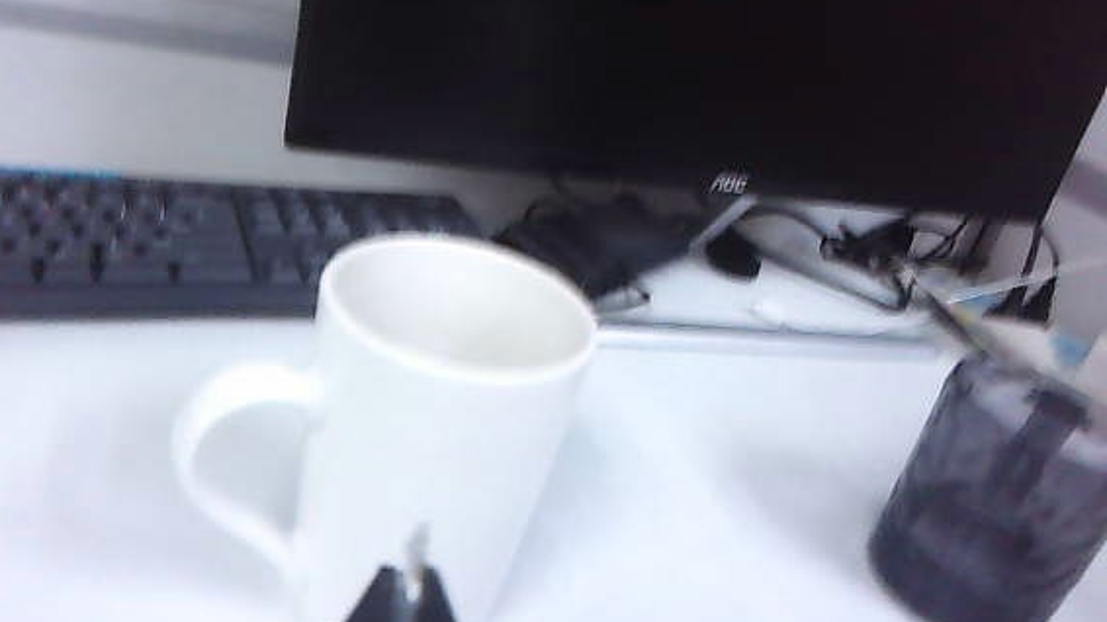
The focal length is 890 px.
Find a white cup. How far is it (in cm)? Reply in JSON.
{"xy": [452, 343], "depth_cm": 31.5}
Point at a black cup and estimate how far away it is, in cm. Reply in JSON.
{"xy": [992, 529], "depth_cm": 34.1}
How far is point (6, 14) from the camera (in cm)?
56.3
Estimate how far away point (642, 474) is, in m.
0.414
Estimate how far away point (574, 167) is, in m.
0.515
